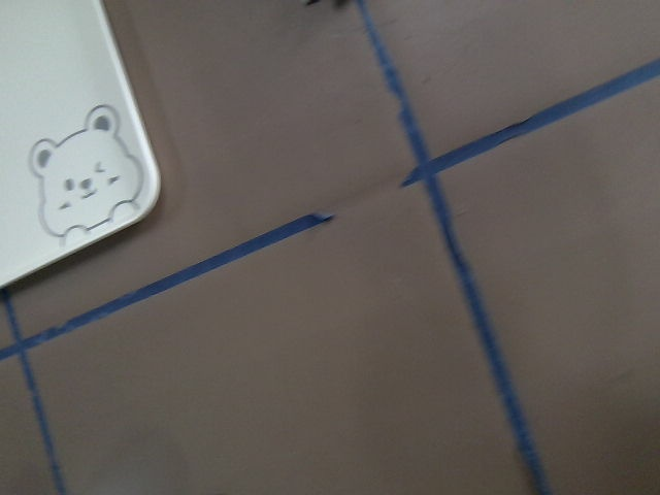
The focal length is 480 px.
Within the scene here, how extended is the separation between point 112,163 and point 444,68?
280mm

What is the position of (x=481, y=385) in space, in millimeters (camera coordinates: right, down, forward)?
(102, 95, 326)

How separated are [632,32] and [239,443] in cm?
39.9

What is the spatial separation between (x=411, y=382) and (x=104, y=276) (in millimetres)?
273

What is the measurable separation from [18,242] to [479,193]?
405 mm

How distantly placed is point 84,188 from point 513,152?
35.0cm

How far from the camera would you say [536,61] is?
12.26 inches

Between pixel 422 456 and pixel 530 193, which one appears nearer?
pixel 530 193

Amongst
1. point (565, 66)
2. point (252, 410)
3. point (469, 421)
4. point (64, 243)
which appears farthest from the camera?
point (64, 243)

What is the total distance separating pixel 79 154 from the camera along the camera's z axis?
0.416 metres

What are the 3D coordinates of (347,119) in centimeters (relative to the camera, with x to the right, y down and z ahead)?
(1.1, -9.3, 34.8)

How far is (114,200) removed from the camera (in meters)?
0.405

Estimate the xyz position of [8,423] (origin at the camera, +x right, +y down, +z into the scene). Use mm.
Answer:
(-304, 167, 447)

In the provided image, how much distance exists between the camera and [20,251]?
43.6cm

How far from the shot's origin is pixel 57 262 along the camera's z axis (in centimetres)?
42.6

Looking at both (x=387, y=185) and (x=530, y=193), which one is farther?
(x=387, y=185)

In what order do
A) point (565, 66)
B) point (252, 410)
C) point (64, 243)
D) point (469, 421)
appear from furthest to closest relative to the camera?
point (64, 243) → point (252, 410) → point (469, 421) → point (565, 66)

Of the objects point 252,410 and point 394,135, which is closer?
point 394,135

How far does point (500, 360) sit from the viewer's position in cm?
32.2

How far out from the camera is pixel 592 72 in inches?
11.90

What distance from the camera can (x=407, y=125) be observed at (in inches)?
13.22

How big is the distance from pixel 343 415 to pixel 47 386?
278 mm

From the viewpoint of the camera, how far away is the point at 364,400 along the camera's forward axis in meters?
0.349
